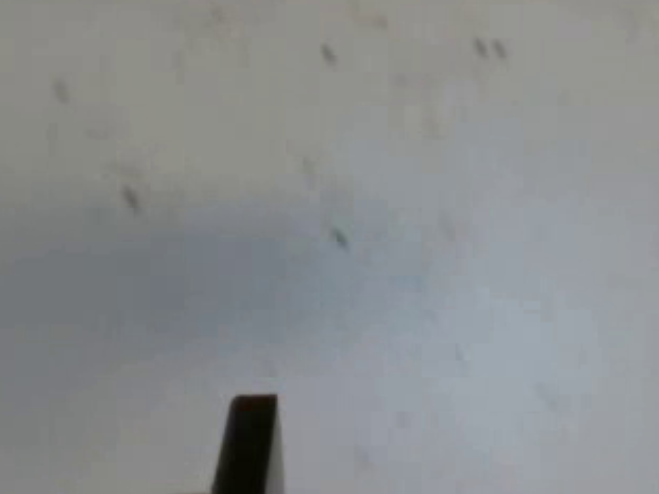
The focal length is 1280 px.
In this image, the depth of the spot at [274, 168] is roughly 35.4 centimeters.
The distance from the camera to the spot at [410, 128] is 36.0 centimeters.
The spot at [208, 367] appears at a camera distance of 33.9 centimeters.
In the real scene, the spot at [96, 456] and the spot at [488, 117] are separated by 14.2 centimeters, point to point.
